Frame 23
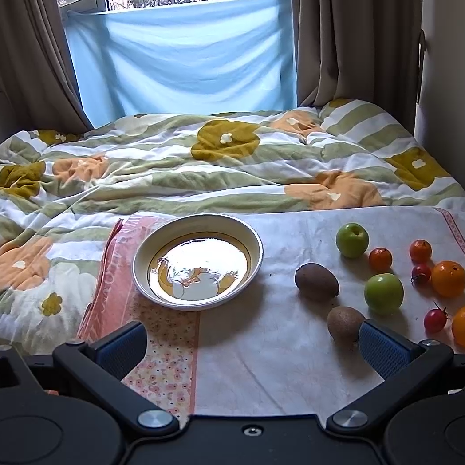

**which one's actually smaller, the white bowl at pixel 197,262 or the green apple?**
green apple

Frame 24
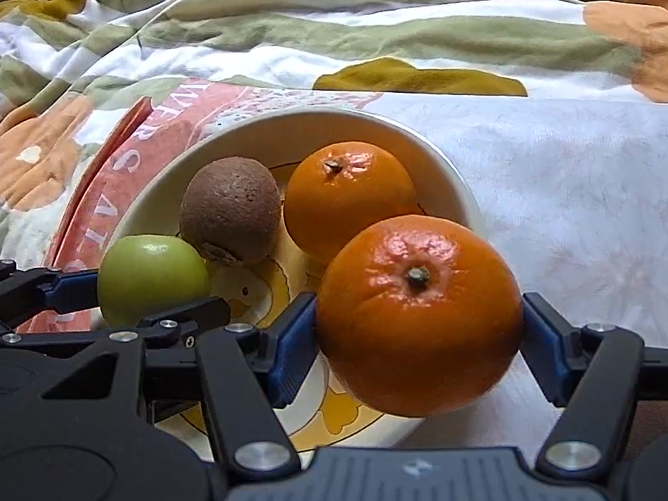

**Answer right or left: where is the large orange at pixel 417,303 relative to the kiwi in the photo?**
right

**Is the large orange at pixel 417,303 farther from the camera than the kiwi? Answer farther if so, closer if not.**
closer

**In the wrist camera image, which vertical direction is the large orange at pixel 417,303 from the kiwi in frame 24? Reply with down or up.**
down

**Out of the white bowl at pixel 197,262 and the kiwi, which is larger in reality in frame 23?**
white bowl

